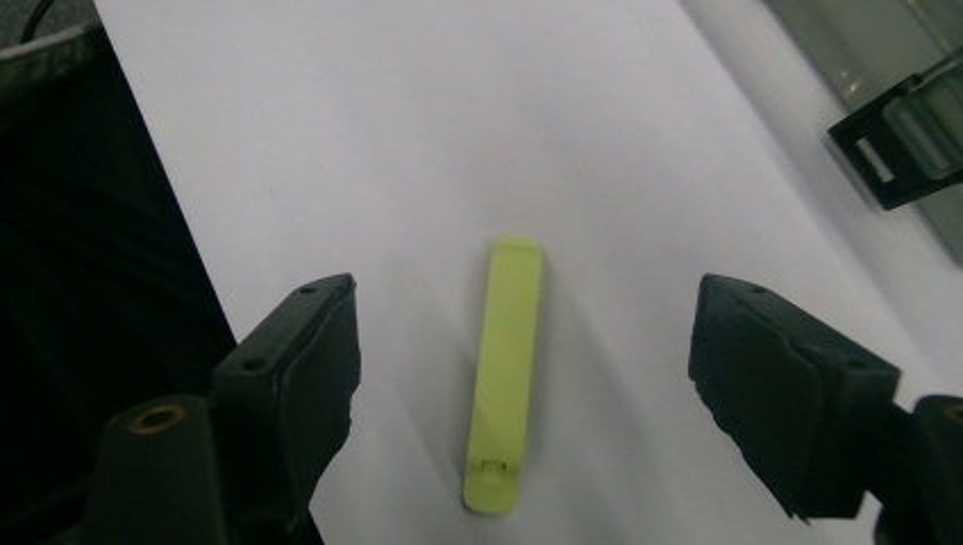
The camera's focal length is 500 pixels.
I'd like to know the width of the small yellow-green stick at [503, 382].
roughly 0.5 in
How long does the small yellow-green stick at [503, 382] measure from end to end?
My estimate is 2.7 in.
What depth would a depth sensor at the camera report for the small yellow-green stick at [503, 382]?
It's about 4.8 in away.
